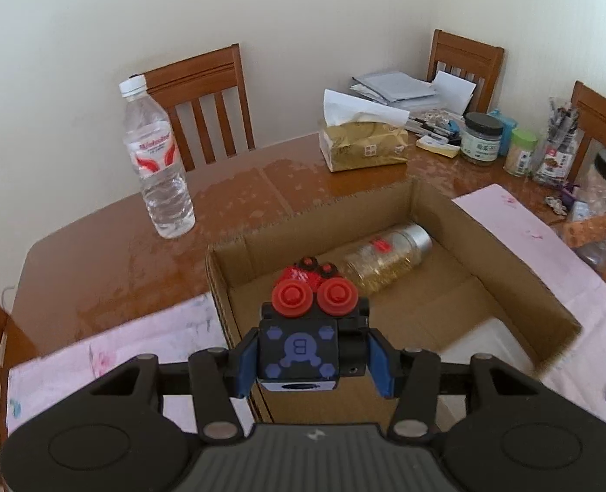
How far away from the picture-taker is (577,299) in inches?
10.98

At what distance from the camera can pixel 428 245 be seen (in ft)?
1.004

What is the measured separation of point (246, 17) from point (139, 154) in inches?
35.71

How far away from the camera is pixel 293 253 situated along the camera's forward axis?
0.339 meters

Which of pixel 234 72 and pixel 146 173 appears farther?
pixel 234 72

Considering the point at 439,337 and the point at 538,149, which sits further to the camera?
the point at 538,149

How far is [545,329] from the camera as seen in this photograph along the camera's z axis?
218mm

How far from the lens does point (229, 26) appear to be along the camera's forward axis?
2.998ft

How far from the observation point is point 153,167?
0.350m

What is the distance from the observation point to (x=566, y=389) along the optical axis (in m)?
0.210

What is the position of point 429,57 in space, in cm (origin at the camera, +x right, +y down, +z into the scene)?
(60.7, -93.5, 130.0)

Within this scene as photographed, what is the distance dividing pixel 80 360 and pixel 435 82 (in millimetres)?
1495

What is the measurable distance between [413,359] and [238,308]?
0.777 ft

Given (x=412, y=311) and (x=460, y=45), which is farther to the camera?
(x=460, y=45)

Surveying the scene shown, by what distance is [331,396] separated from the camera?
0.239m

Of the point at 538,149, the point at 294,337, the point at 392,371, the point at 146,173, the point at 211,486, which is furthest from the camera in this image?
the point at 538,149

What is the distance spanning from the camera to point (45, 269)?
407 millimetres

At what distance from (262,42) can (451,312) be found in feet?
3.671

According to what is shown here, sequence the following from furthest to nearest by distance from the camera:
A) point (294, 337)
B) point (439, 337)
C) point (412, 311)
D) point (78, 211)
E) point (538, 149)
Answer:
1. point (78, 211)
2. point (538, 149)
3. point (412, 311)
4. point (439, 337)
5. point (294, 337)

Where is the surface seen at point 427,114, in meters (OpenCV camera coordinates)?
(0.268, -0.288, 0.625)

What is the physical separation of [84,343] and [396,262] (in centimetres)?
35.6

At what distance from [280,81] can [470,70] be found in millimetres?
787

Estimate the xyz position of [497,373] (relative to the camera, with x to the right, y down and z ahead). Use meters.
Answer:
(0.059, 0.038, 0.079)
